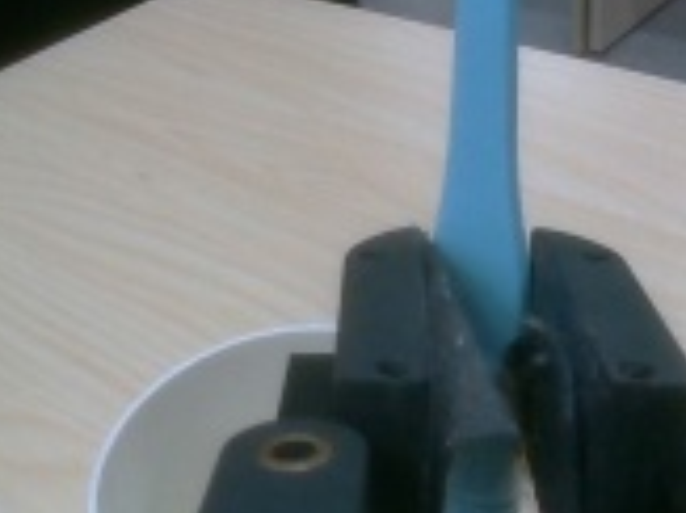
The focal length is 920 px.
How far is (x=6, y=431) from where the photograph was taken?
337 mm

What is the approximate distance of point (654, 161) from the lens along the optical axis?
40.9cm

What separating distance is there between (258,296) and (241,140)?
0.126 m

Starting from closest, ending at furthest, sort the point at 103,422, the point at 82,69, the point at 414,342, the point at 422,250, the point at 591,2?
the point at 414,342, the point at 422,250, the point at 103,422, the point at 82,69, the point at 591,2

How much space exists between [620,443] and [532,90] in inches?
16.49

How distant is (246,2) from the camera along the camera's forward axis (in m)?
0.618

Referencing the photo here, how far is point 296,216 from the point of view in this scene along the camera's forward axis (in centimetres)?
41.5

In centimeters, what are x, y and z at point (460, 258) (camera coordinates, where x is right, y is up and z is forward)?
(1.3, 0.0, 10.2)

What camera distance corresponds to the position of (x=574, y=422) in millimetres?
80

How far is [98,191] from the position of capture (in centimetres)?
45.6

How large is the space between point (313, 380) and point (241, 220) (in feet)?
1.088

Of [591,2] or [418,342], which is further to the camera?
[591,2]

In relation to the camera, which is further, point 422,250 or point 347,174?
point 347,174

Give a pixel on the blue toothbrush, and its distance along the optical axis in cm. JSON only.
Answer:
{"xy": [477, 119], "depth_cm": 9.8}

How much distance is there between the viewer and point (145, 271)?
39.9 centimetres

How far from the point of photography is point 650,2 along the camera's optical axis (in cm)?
194.9

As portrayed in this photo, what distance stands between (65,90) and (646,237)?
35.1 cm

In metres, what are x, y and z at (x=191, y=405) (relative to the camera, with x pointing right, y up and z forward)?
(-0.032, -0.031, 0.196)
